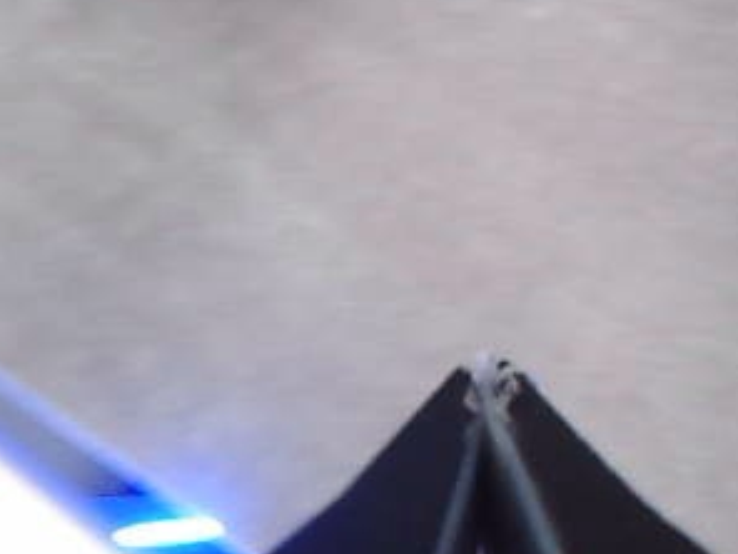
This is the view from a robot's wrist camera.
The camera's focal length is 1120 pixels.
- Estimate the distance from the camera to the point at x=736, y=457. I need it in centimeters. No need to be exact. Write numbers in words.
- Thirty-seven centimetres.
- In this picture, how far from the camera is the point at x=724, y=155 in centimeters? No need to be exact. Write numbers in words.
- Thirty-seven centimetres.
- what depth is the point at x=337, y=78 at
I need it in centimeters. No need to be exact. Write numbers in words.
- Forty-two centimetres.
- How far does the point at x=265, y=18 lie from the point of view of this shot in centimeters? No need to be exact. Write numbers in words.
- Forty-three centimetres.
- How far does the point at x=642, y=540 lie from the point of view of this shot in centimeters? No need to be exact. Write numbers in words.
- Nine centimetres.
